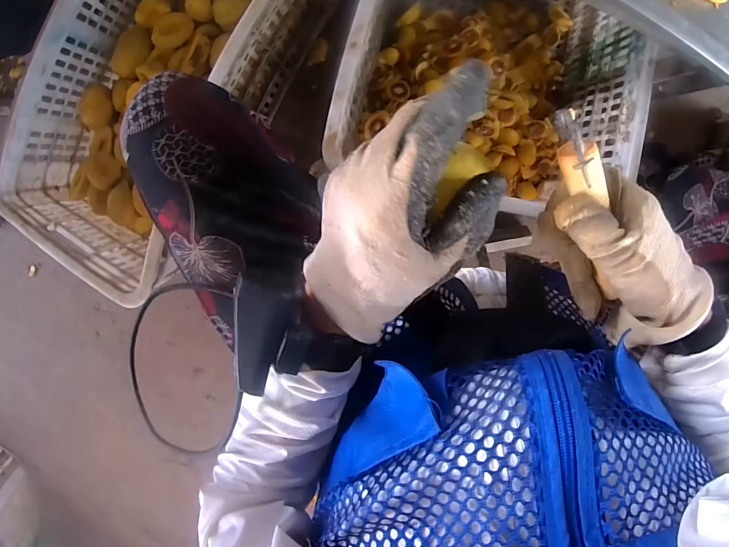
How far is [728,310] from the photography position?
0.964 ft

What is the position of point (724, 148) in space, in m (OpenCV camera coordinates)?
(0.676, -0.249, 0.579)

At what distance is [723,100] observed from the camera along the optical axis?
644 millimetres

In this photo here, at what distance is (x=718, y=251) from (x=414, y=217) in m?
0.322

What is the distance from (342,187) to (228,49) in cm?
29.1

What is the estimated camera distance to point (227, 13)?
54.0 centimetres

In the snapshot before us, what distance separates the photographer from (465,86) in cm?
17.5

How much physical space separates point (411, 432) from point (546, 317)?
0.133m

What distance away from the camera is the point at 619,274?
210mm

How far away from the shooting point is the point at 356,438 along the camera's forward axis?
26.2 cm

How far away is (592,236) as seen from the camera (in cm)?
20.8

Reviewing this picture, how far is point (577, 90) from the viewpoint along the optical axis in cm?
56.5

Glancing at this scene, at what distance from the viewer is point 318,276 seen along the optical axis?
0.254 metres

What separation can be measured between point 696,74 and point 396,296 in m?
0.405

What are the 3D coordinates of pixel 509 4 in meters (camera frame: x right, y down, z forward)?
(0.216, -0.471, 0.606)

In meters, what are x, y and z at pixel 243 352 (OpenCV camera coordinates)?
(-0.072, 0.044, 0.238)

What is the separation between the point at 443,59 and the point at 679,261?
1.629ft

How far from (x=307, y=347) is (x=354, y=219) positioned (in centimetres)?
7.9
